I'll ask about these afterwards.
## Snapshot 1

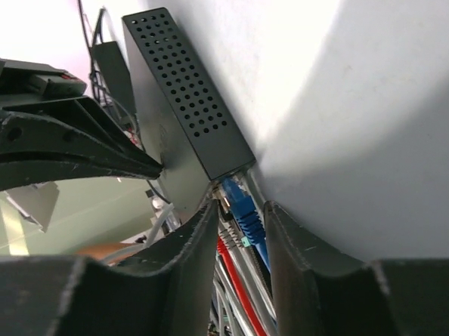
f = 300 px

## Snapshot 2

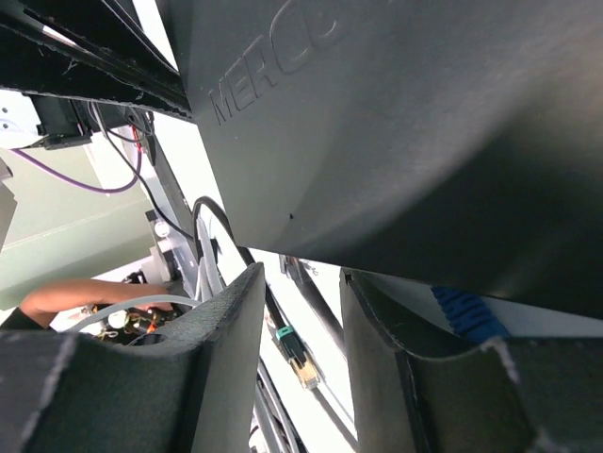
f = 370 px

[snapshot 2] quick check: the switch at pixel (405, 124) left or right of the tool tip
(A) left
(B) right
B
